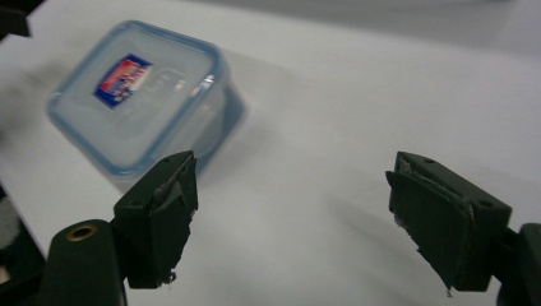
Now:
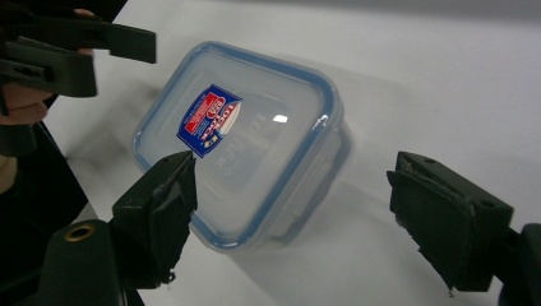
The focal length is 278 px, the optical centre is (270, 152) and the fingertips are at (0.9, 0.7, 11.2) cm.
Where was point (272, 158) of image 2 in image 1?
[169, 107]
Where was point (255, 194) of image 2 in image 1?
[152, 133]
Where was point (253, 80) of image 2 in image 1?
[163, 50]
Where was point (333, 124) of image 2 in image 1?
[219, 82]
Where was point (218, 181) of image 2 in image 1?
[124, 125]
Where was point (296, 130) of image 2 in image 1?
[189, 86]
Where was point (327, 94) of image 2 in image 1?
[215, 60]
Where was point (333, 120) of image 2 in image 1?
[219, 79]
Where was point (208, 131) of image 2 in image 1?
[121, 89]
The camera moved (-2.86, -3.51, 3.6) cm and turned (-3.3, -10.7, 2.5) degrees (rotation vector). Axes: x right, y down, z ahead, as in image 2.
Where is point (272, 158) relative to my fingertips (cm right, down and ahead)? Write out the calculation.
Match in image 1: (169, 107)
Lens distortion: small
Corrected for the turn = (169, 107) rotated by (3.3, 10.7, -2.5) degrees = (222, 96)
Disparity in y = 96 - 158 = -62 px
Pixels from centre = 96 - 152 = -56 px
Depth = (focal length * move down - pixels from centre * move ahead) / disparity = (278 * (-3.51) - (-56) * 3.6) / (-62) = (-975.78 - (-201.6)) / (-62) = -774.18 / (-62) = 12.5 cm
Right of the camera = (x - centre x) * depth / focal length = (272 - 270) * 12.5 / 278 = 0.1 cm
Down from the camera = (y - centre y) * depth / focal length = (158 - 152) * 12.5 / 278 = 0.3 cm
Offset = (right, down, depth) - fingertips = (0.1, 0.3, 12.5) - (0.9, 0.7, 11.2) = (-0.8, -0.4, 1.3) cm
Between the fingers? maybe
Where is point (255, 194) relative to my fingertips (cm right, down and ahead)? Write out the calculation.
Match in image 1: (152, 133)
Lens distortion: small
Corrected for the turn = (152, 133) rotated by (3.3, 10.7, -2.5) degrees = (208, 122)
Disparity in y = 122 - 194 = -72 px
Pixels from centre = 122 - 152 = -30 px
Depth = (focal length * move down - pixels from centre * move ahead) / disparity = (278 * (-3.51) - (-30) * 3.6) / (-72) = (-975.78 - (-108)) / (-72) = -867.78 / (-72) = 12.1 cm
Right of the camera = (x - centre x) * depth / focal length = (255 - 270) * 12.1 / 278 = -0.7 cm
Down from the camera = (y - centre y) * depth / focal length = (194 - 152) * 12.1 / 278 = 1.8 cm
Offset = (right, down, depth) - fingertips = (-0.7, 1.8, 12.1) - (0.9, 0.7, 11.2) = (-1.6, 1.1, 0.9) cm
Between the fingers? maybe
